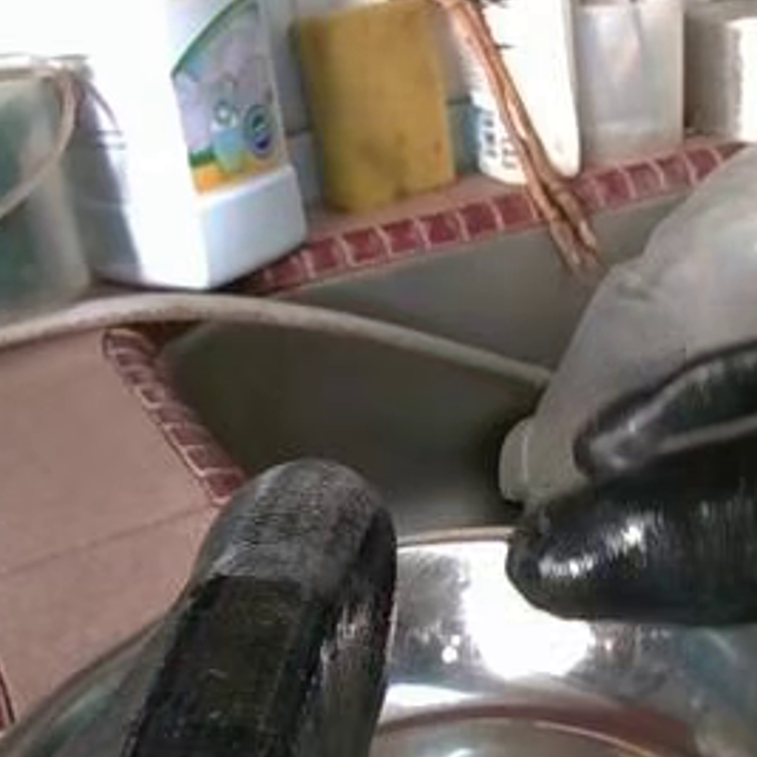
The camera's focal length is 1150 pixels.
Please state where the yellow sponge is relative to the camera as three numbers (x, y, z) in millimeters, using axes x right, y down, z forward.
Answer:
(-65, -165, 545)
